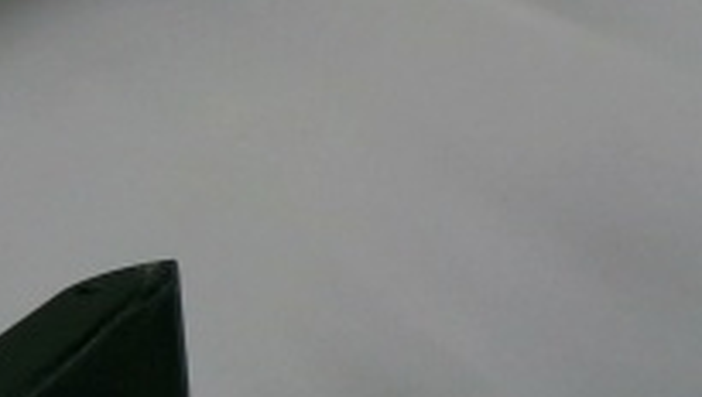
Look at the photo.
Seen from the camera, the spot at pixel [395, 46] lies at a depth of 24.1 cm.
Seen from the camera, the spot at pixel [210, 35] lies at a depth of 28.3 cm.
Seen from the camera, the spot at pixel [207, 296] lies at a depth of 20.1 cm.
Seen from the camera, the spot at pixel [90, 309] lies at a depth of 8.0 cm.
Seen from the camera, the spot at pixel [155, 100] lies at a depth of 26.8 cm.
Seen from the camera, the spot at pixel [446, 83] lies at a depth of 22.0 cm.
